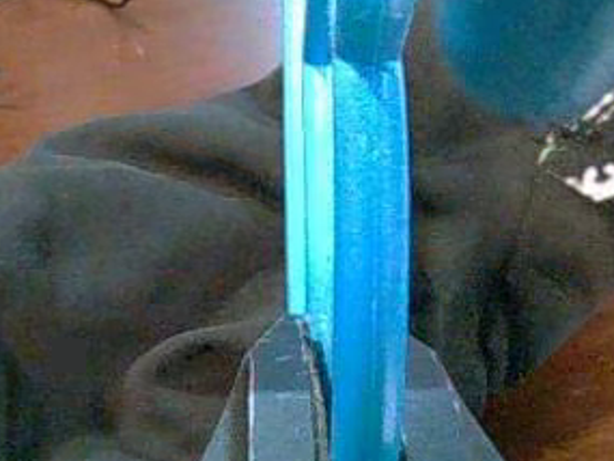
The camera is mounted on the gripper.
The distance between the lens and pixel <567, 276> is 22.4 cm.
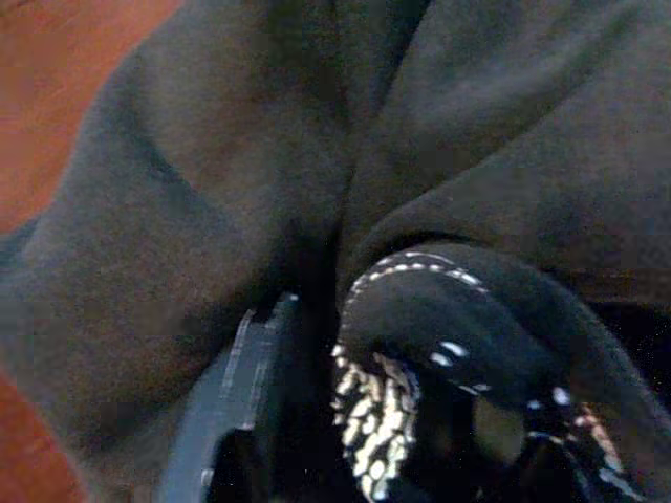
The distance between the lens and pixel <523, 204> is 6.3 cm.
